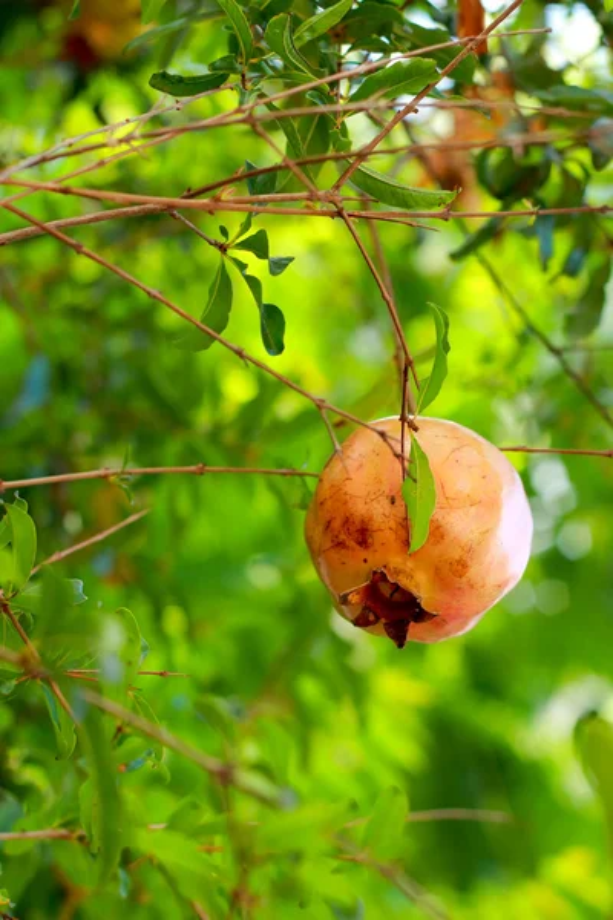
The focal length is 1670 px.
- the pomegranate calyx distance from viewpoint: 592 mm.
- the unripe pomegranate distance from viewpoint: 584 mm.
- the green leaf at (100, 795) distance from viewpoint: 500 mm.
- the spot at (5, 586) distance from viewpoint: 564 mm.
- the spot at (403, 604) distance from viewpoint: 590 mm.
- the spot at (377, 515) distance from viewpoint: 585 mm.
